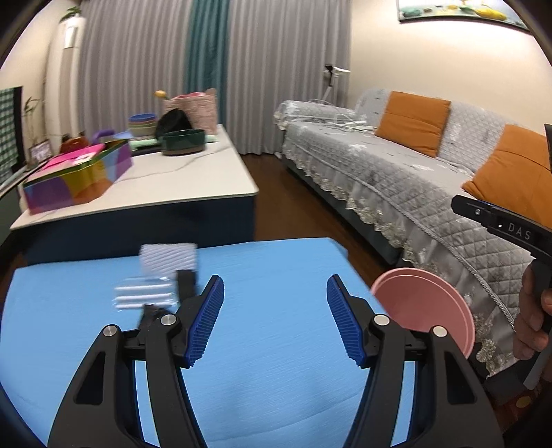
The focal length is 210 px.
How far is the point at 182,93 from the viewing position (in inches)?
61.71

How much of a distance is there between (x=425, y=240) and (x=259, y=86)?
1960 millimetres

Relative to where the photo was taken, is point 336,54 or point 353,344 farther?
point 336,54

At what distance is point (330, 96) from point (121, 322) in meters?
2.357

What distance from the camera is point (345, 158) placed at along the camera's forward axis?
89.2cm

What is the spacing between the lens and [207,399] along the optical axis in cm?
15.1

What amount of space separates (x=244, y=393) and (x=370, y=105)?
76.96 inches

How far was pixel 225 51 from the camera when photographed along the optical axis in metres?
1.456

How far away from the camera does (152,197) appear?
0.964 ft

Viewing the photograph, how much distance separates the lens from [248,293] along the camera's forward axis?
0.920 ft

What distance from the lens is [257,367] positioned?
0.192 metres

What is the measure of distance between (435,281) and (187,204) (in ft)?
1.668

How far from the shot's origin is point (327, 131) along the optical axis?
1.116m

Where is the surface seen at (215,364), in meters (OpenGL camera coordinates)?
(-0.066, -0.152, -0.189)

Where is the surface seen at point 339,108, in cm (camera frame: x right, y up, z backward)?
(56.1, 103.0, -162.4)

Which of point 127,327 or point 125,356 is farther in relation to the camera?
point 127,327

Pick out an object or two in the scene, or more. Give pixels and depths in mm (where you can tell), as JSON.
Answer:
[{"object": "dark green pan", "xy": [183, 141], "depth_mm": 505}, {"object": "grey covered sofa", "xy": [397, 179], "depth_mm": 627}, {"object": "colourful tin", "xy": [76, 176]}, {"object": "blue table cover", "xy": [276, 396], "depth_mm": 163}, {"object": "white-topped low table", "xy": [193, 179], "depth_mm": 363}, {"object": "dark crumpled wrapper", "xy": [152, 314], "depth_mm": 205}]

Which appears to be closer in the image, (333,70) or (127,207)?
(127,207)
